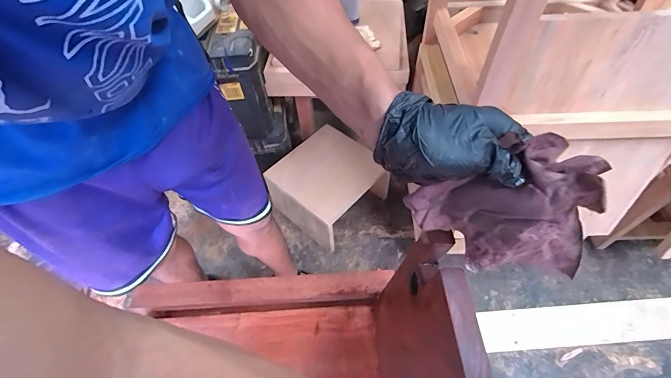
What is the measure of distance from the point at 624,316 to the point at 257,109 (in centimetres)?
119.4

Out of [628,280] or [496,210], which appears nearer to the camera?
[496,210]

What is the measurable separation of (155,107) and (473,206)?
41.0 cm

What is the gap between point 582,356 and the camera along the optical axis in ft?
3.02

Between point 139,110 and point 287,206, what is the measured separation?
74.3 centimetres

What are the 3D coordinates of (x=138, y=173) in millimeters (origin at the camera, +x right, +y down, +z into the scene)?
(-277, -22, 473)

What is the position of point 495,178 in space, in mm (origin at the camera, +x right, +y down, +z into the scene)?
(123, -8, 259)

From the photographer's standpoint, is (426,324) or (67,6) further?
(426,324)

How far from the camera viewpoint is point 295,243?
1146mm

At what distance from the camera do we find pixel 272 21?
0.30 meters

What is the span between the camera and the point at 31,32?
196 mm

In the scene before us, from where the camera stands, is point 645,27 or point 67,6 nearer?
point 67,6

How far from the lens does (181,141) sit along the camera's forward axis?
1.630 ft

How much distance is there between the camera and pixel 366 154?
3.667 feet

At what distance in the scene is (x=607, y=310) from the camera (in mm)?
972

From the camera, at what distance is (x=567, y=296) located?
100.9 cm

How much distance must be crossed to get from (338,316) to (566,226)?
388mm

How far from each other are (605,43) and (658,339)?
0.88 meters

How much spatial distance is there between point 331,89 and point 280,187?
2.589ft

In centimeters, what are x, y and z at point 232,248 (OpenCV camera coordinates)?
(-36.0, 20.8, 118.0)

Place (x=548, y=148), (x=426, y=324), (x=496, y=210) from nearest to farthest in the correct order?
(x=548, y=148) → (x=496, y=210) → (x=426, y=324)

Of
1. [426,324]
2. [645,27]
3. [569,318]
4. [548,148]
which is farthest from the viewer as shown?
[569,318]

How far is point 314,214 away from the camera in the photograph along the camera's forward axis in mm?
1010
